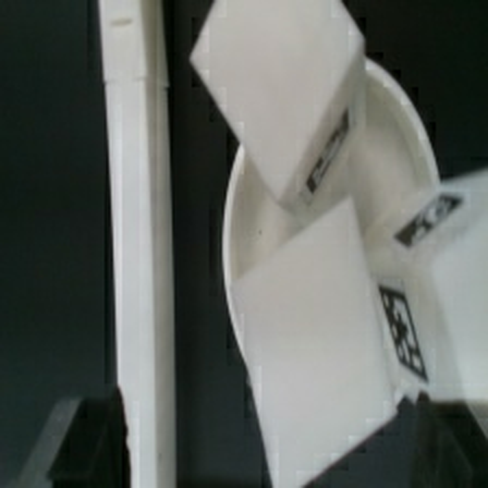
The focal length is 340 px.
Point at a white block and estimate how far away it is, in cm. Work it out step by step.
Location: (314, 354)
Edges: (247, 361), (380, 330)
Size in pixels = sqrt((380 - 247)^2 + (361 - 330)^2) = 137 px
Actual size ≈ 3.6 cm
Distance from the camera = focal length * actual size / size in pixels = 340 * 3.6 / 137 = 8.9 cm
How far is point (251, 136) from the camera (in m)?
0.100
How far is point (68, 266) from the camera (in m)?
0.215
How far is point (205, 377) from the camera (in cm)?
20.8
